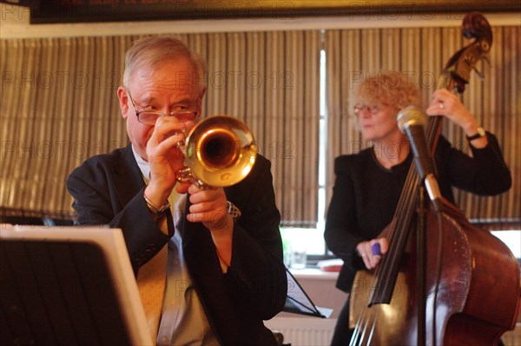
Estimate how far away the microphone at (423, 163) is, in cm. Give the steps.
Edge pixels: (403, 108), (440, 207)
Physical span parallel to the image plane ≈ 32.0 cm
Apparent span = √((440 - 403)² + (207 - 108)²) = 106 px
Focal length ≈ 650 px
Distance = focal length · physical span / apparent span = 650 · 32.0 / 106 = 196.2 cm
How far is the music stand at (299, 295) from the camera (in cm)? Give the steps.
Edge pixels: (285, 268), (333, 311)
Physical span parallel to the image plane ≈ 19.5 cm
Apparent span = √((333 - 285)² + (311 - 268)²) = 64 px
Distance = focal length · physical span / apparent span = 650 · 19.5 / 64 = 198.0 cm
